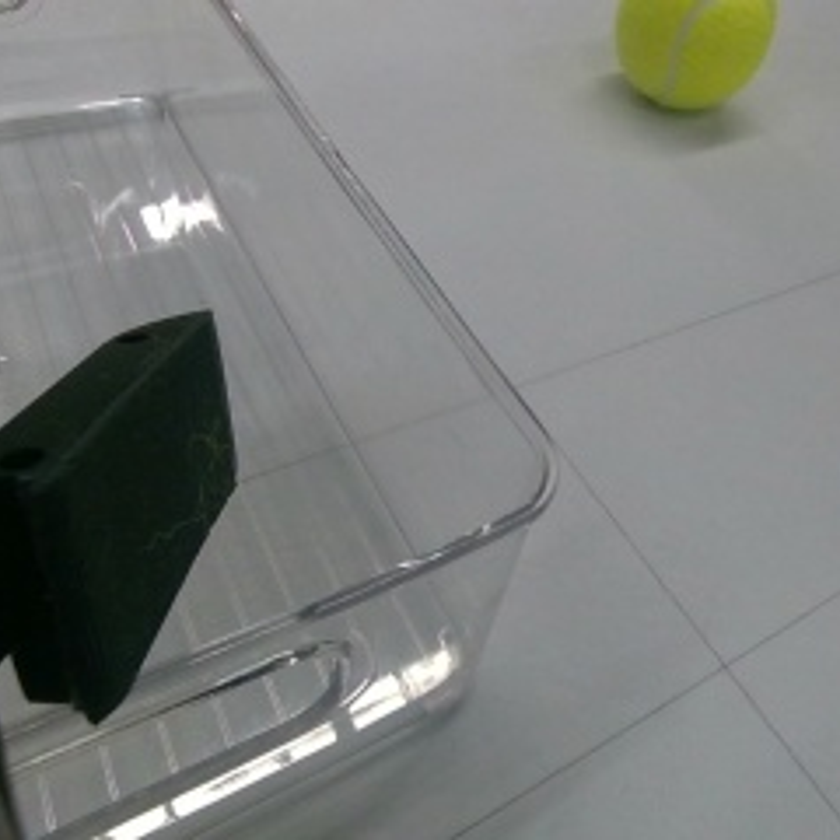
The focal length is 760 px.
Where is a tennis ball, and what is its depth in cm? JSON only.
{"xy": [691, 43], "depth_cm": 29.9}
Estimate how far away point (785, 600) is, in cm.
18.6
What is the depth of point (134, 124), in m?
0.267
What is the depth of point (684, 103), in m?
0.323
